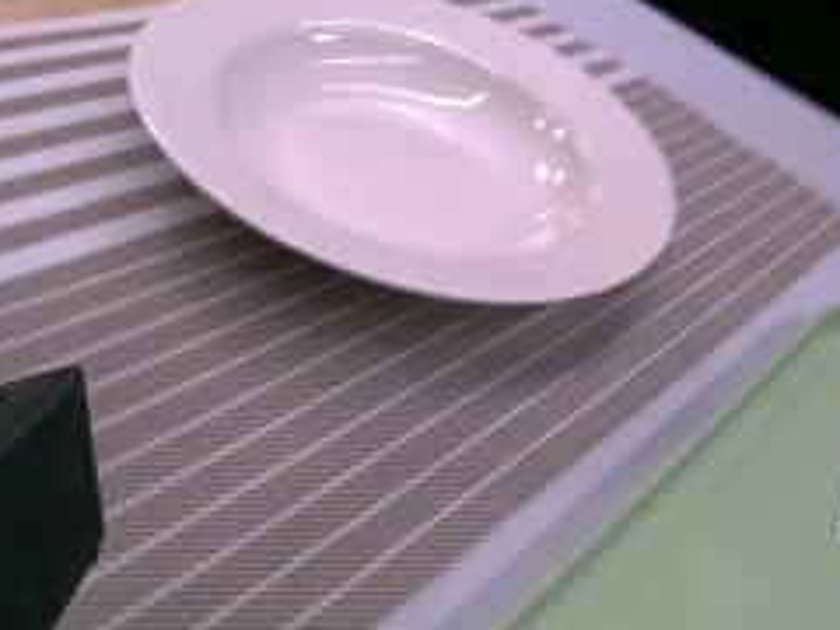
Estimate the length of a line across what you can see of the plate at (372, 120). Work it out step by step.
True span ≈ 20.7 cm
Opposite edges: (136, 36), (665, 240)
Span in the image = √((665 − 136)² + (240 − 36)²) = 567 px
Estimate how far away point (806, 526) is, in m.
0.245
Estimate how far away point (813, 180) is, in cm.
42.6
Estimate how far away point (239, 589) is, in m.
0.188
